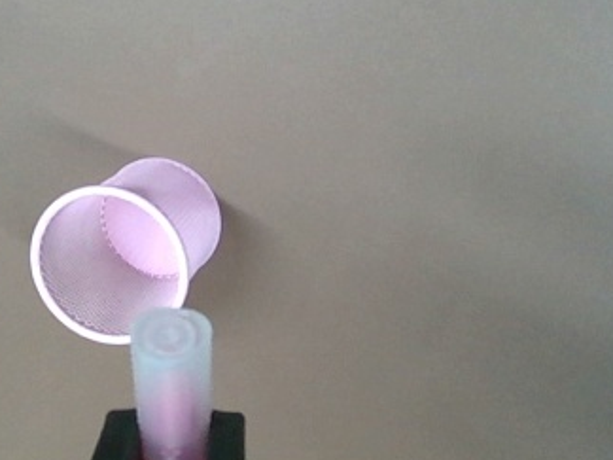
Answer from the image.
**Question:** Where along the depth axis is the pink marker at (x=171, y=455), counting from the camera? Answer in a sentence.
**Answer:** The range from the camera to the pink marker at (x=171, y=455) is 15.1 cm.

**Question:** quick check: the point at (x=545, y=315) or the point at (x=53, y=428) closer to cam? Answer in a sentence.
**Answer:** Between the point at (x=545, y=315) and the point at (x=53, y=428), the one more in the foreground is the point at (x=545, y=315).

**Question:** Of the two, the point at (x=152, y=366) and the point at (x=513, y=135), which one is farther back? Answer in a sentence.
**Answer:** Of the point at (x=152, y=366) and the point at (x=513, y=135), the more remote from the camera is the point at (x=513, y=135).

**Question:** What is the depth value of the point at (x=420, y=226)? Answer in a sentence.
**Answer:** By my estimate, the point at (x=420, y=226) is 45.6 cm from the camera.

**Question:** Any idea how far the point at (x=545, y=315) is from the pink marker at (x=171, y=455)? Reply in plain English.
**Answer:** Straight-line distance, the point at (x=545, y=315) to the pink marker at (x=171, y=455): 35.7 cm.

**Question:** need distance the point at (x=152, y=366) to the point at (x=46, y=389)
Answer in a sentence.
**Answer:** As the crow flies, the point at (x=152, y=366) to the point at (x=46, y=389) is 42.7 cm.

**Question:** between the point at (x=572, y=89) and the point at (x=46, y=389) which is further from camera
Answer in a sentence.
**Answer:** Comparing how far the point at (x=572, y=89) and the point at (x=46, y=389) are from the camera, the farther is the point at (x=46, y=389).

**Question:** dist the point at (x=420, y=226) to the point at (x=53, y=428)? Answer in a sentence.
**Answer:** The Euclidean distance from the point at (x=420, y=226) to the point at (x=53, y=428) measures 30.8 cm.

